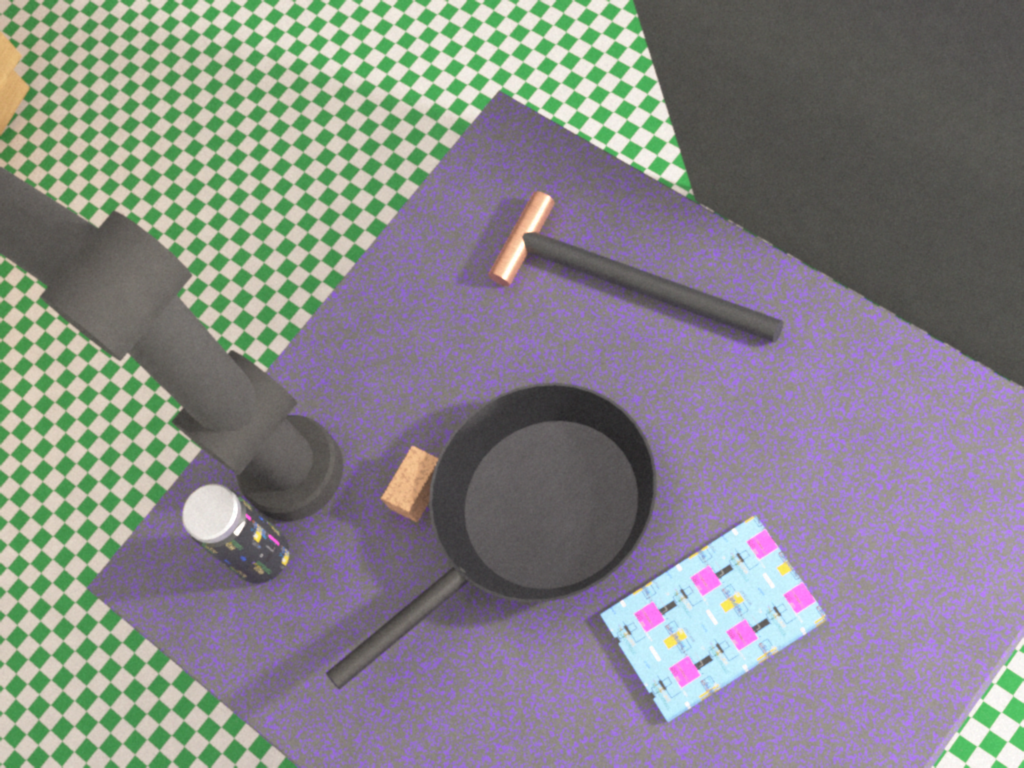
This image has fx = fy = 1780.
distance camera the book at pixel (713, 617)
Use m. Use a full sentence.
The camera is separated from the book at pixel (713, 617) by 1.76 m.
distance camera the pan at pixel (530, 504)
Use m. Use a full sentence.
The camera is separated from the pan at pixel (530, 504) by 1.86 m.
distance camera pixel (170, 413)
Use m. Use a full sentence.
The camera is separated from pixel (170, 413) by 2.79 m.
distance camera the hammer at pixel (619, 274)
Use m. Use a full sentence.
The camera is separated from the hammer at pixel (619, 274) by 1.92 m.
distance camera the box at pixel (411, 484)
Use m. Use a full sentence.
The camera is separated from the box at pixel (411, 484) by 1.87 m.
distance camera pixel (1021, 93)
Use m. Use a full sentence.
The camera is separated from pixel (1021, 93) by 1.81 m.
How far is pixel (659, 603) from where the picture was taken (m)? Use a full sentence.
Pixel (659, 603) sits 1.78 m from the camera.
which is deeper pixel (538, 526) or pixel (202, 186)
Use a full sentence.
Of pixel (538, 526) and pixel (202, 186), the more remote from the camera is pixel (202, 186).
